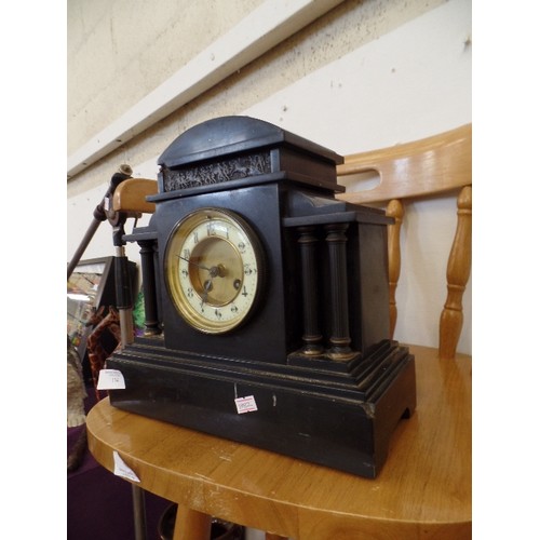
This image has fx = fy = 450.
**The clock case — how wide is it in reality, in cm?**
About 38cm.

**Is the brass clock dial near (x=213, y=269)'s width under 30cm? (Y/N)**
Y.

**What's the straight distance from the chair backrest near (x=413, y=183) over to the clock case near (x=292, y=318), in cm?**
About 36cm.

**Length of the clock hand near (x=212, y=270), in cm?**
About 6cm.

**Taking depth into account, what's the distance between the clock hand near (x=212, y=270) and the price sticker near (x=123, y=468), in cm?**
About 23cm.

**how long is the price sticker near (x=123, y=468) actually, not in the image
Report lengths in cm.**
About 4cm.

